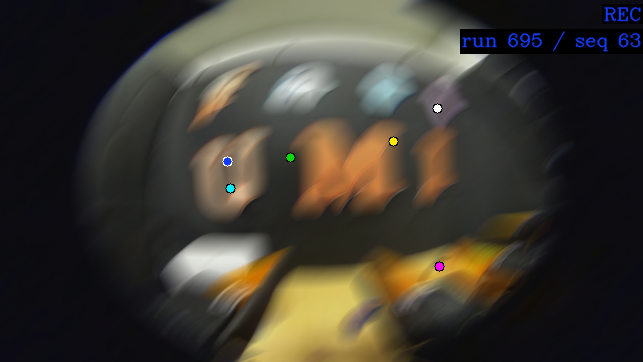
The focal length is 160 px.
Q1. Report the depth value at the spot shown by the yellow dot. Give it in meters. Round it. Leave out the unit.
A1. 0.50

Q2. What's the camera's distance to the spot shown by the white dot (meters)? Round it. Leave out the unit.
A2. 0.52

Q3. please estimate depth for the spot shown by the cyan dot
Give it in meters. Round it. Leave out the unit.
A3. 0.48

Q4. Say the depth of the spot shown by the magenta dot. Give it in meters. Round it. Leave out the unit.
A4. 0.47

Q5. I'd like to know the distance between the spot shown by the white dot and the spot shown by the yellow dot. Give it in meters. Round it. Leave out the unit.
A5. 0.36

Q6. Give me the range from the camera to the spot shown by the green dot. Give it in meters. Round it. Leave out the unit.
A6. 0.49

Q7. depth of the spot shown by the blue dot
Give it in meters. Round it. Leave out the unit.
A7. 0.49

